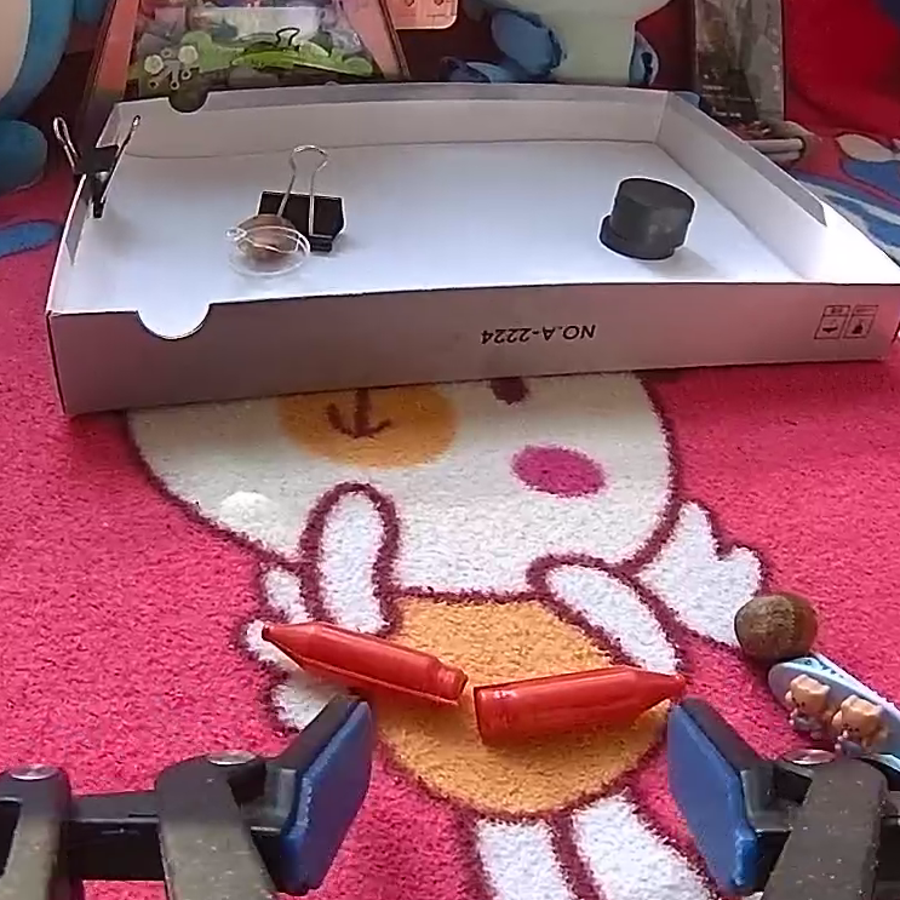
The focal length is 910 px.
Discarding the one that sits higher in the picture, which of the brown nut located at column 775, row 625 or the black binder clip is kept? the brown nut
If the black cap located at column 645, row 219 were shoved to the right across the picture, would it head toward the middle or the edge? the edge
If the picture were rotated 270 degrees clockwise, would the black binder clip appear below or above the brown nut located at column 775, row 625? below
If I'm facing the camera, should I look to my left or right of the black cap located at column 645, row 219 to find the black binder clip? right
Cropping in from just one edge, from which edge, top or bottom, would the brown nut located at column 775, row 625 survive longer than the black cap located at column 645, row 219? top
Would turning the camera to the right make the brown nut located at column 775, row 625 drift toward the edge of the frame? no
